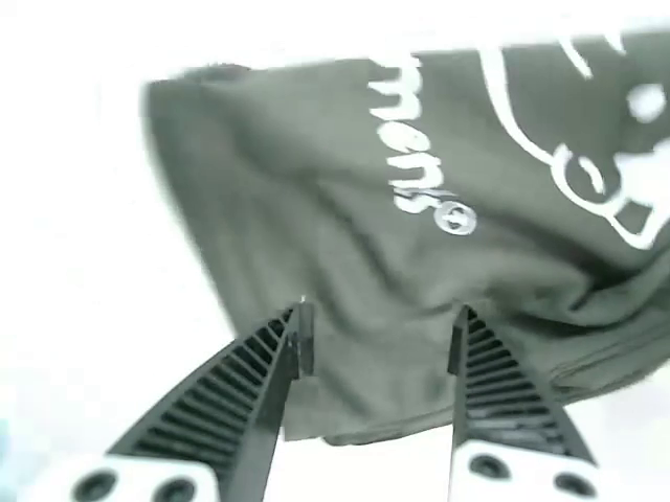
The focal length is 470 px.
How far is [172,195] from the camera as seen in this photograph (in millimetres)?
182

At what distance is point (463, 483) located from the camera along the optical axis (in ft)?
0.235

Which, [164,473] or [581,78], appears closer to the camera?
[164,473]

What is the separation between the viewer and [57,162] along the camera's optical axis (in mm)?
180

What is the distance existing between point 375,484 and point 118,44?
21.0 centimetres

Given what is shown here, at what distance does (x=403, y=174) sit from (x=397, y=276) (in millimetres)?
38

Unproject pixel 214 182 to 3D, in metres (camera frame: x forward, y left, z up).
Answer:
(0.181, 0.046, 0.026)

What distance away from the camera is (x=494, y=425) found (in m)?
0.085

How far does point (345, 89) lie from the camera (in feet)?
0.546

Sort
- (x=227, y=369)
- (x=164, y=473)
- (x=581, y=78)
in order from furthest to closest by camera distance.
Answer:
(x=581, y=78) > (x=227, y=369) > (x=164, y=473)

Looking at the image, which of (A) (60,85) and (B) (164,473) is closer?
(B) (164,473)

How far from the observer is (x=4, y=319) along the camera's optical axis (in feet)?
0.661

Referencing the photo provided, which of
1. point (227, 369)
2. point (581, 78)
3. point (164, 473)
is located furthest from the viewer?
point (581, 78)

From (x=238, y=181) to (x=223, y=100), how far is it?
0.097 feet

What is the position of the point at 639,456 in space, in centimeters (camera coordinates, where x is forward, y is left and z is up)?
(20.9, -13.5, -9.1)

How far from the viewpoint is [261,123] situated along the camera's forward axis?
0.169m

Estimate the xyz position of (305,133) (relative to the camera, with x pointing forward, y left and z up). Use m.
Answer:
(0.167, 0.011, 0.042)

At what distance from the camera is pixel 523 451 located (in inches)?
3.07

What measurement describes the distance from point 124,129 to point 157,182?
22mm

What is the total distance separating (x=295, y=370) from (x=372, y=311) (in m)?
0.068

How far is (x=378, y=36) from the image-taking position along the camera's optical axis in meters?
0.161

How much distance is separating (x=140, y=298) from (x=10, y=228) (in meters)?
0.057

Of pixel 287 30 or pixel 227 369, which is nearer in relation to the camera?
pixel 227 369
